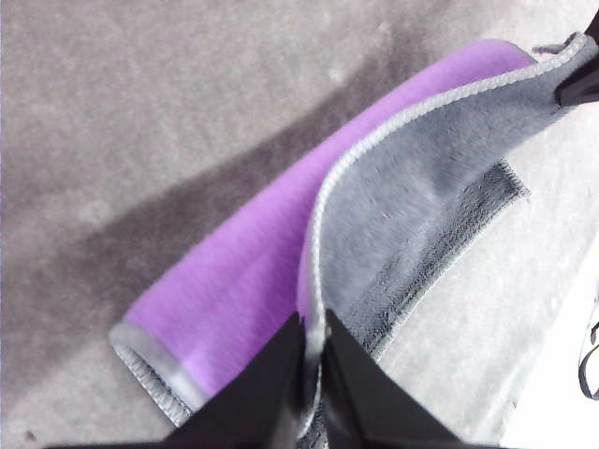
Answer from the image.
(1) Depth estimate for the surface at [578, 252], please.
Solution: Depth: 42 centimetres.
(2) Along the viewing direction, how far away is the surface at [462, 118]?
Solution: I'd estimate 21 centimetres.
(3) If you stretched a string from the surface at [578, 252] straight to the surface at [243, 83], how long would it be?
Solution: Approximately 39 centimetres.
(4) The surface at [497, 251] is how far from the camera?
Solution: 32 centimetres, roughly.
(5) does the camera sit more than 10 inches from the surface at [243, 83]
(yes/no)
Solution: No
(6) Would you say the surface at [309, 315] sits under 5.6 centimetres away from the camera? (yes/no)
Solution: No
